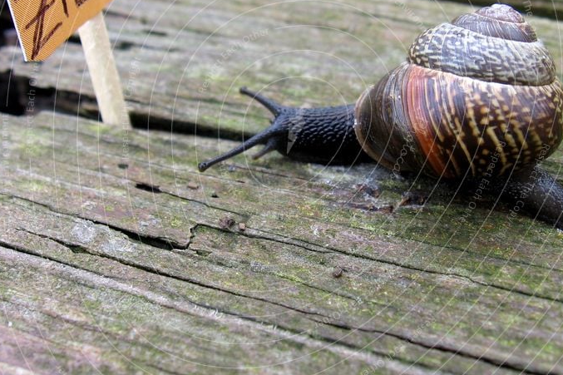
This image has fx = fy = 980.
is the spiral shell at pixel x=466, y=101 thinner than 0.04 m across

Yes.

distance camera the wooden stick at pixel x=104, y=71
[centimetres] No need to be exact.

~11 cm.

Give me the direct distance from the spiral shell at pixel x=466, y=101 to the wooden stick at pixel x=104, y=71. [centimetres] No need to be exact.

~4 cm.

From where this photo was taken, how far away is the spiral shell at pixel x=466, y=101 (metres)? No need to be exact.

~0.09 m.

